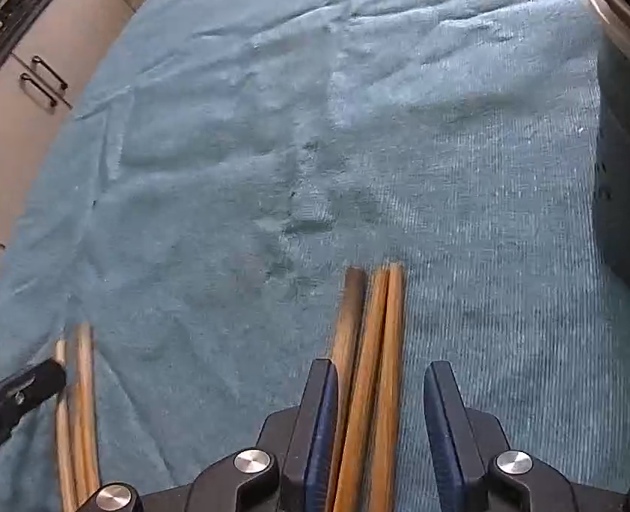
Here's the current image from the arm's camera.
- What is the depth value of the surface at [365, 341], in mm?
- It's 158 mm away.
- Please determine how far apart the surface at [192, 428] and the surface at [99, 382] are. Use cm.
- Approximately 7.2 cm.
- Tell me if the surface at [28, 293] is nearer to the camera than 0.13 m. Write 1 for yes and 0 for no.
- 0
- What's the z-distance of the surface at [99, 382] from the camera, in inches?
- Around 8.5 in.
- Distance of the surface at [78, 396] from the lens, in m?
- That's 0.214 m.
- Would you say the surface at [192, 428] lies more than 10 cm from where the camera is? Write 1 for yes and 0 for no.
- 1
